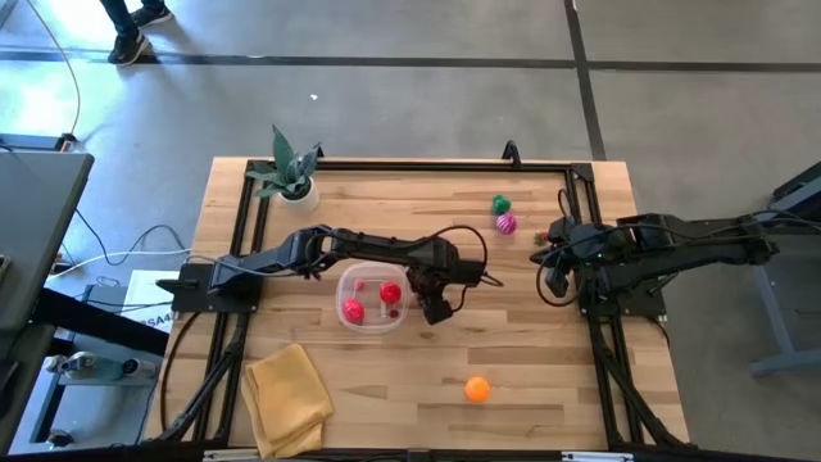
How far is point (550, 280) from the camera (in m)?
0.769
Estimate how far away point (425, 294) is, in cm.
94.0
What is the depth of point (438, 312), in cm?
91.9
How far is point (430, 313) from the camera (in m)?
0.916
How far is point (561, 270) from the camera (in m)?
0.779
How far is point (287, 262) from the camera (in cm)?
78.2
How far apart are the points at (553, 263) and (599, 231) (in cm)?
14.7
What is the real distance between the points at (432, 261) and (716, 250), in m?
0.568
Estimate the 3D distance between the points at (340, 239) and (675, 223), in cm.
58.4
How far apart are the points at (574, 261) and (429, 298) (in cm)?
33.1
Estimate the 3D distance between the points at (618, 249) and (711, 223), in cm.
17.5
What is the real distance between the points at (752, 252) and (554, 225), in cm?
35.4
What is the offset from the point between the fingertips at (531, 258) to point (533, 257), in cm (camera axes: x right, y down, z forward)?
-0.1, -0.4, -1.3
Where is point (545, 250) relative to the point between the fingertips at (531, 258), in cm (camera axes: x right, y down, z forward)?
2.0, -1.8, -3.3
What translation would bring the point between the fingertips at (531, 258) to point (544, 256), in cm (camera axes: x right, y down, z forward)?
1.5, -0.8, -4.1
